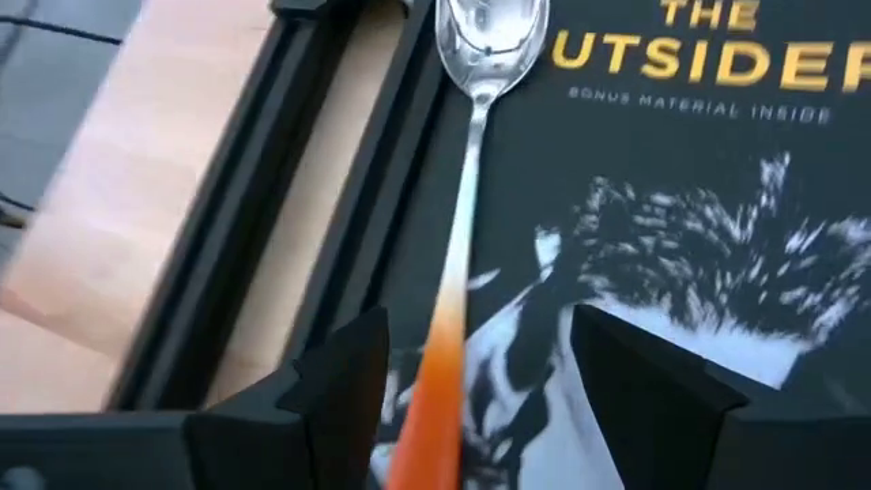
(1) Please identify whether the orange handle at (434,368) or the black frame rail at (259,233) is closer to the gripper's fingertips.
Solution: The orange handle.
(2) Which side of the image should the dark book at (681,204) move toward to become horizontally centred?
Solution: Left.
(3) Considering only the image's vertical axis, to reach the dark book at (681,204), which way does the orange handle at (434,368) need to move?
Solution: Up.
